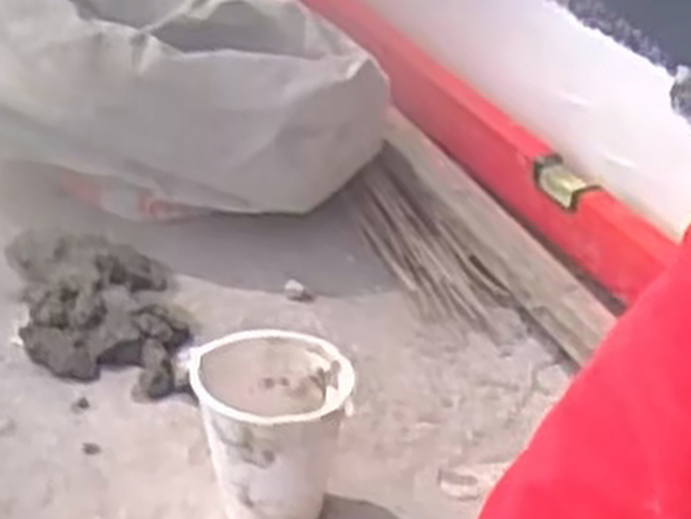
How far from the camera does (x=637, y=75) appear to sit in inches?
31.31

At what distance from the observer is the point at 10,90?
0.833m

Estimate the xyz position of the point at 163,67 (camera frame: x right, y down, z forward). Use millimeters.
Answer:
(-117, -124, 797)

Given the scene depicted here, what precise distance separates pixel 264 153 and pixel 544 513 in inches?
19.49

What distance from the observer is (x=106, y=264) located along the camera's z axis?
0.815 meters

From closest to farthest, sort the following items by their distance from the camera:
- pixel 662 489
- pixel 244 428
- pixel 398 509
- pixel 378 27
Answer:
pixel 662 489 → pixel 244 428 → pixel 398 509 → pixel 378 27

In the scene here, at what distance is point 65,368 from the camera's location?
743 mm

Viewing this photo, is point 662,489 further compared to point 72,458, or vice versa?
point 72,458

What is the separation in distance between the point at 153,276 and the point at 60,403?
13.7 cm

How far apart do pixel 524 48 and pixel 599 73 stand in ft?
0.240

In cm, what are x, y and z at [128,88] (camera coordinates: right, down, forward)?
(-14.1, -11.1, 80.2)

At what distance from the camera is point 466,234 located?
2.730 feet

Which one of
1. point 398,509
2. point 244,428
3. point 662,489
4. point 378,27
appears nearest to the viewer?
point 662,489

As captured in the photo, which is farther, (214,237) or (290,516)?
(214,237)

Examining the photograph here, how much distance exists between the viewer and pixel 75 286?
0.789m

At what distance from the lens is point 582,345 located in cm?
75.6

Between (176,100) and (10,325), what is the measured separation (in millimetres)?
179

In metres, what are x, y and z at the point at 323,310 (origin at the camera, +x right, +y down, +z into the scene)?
(-0.014, 0.033, 0.812)

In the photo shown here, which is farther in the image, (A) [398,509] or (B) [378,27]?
(B) [378,27]

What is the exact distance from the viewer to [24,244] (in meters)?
0.842

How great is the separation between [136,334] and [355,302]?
15.0 cm

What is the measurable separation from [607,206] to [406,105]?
0.194 meters

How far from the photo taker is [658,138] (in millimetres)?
777
